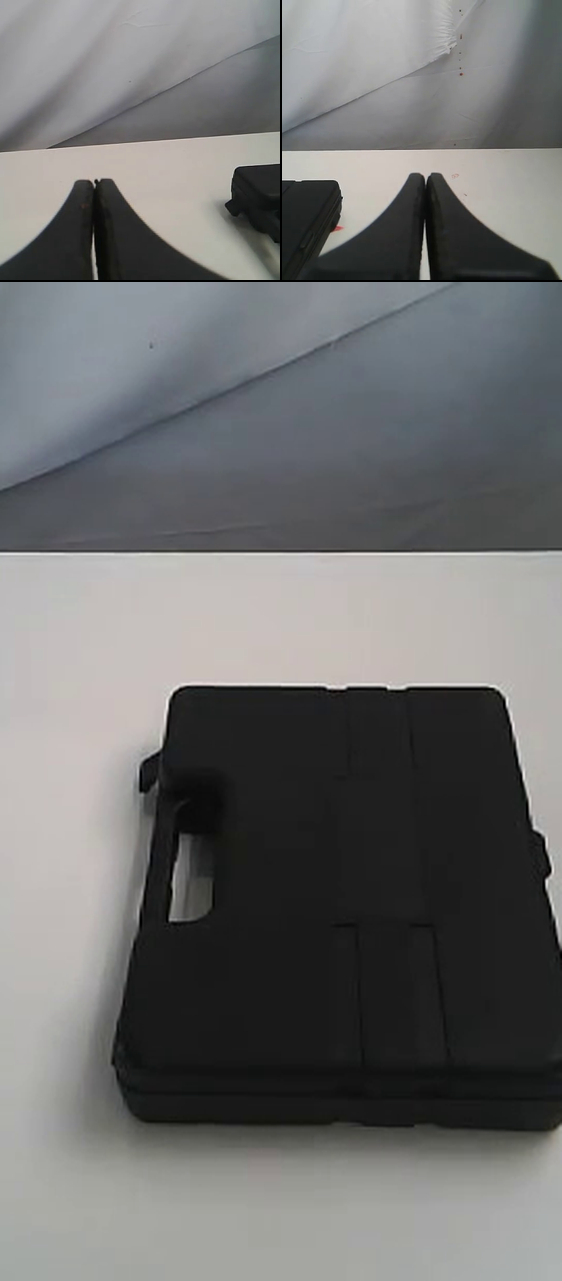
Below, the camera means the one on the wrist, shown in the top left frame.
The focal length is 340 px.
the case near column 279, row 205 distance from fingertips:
38 cm.
